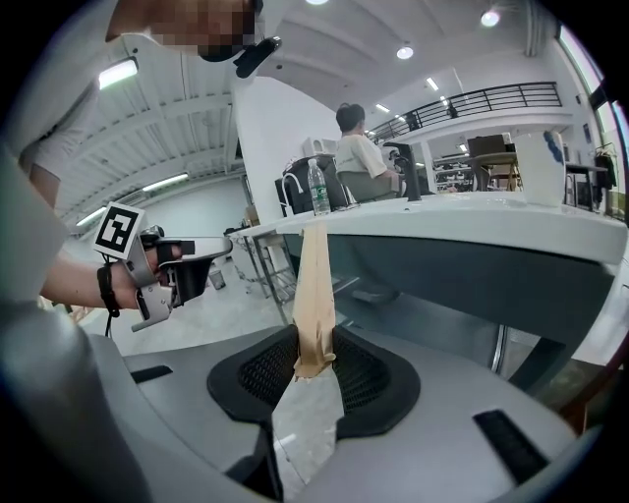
- What's the camera depth reading for the tan wooden stick at (317, 285) in centimetres?
= 12.1
- is the spot at pixel (400, 302) closer than 32 centimetres to the camera
= No.
- Checking: how far is the spot at pixel (361, 348) from my camera right now in centimetres?
= 7.2
- How far is the spot at pixel (427, 177) from where the picture was taken in centimetres?
= 422.6
- Guess how far the spot at pixel (325, 149) is from the lens. Give it in centimetres.
= 252.1
- Distance, the tan wooden stick at (317, 285) to the spot at pixel (200, 245) in centimetres?
= 18.0
- What's the distance to the spot at pixel (359, 286) from the camera position in centimetres?
= 66.7
